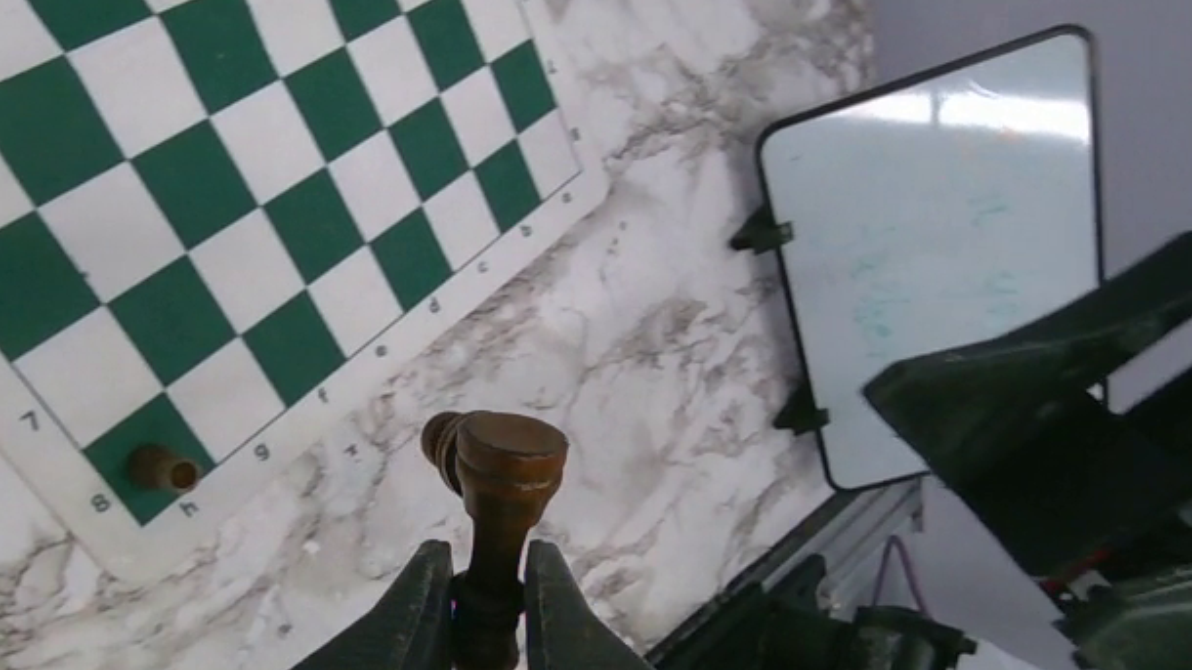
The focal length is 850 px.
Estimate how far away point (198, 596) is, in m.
0.34
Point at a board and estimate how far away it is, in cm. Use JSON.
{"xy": [169, 188], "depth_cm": 31.2}
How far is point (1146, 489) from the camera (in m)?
0.24
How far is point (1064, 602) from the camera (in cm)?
24.8
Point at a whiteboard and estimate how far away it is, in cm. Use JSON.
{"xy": [929, 176], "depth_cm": 55.9}
